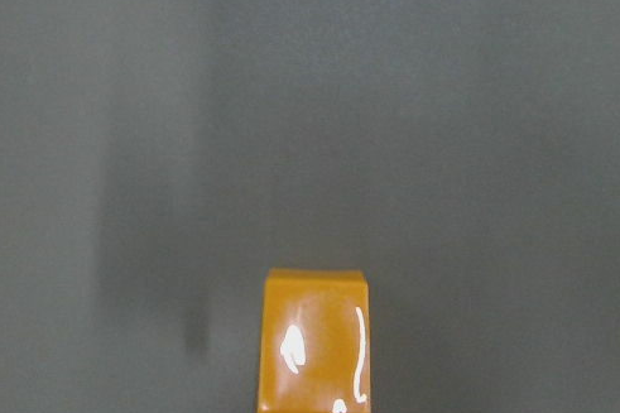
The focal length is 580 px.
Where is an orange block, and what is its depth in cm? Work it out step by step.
Position in the image: (315, 398)
Edges: (260, 358), (369, 358)
Apparent size = 369 − 260 = 109 px
Actual size ≈ 3.0 cm
Depth = focal length × actual size ÷ apparent size = 580 × 3.0 ÷ 109 = 16.0 cm
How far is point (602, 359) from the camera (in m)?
0.19
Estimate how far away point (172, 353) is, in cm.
19.3
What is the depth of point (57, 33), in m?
0.20
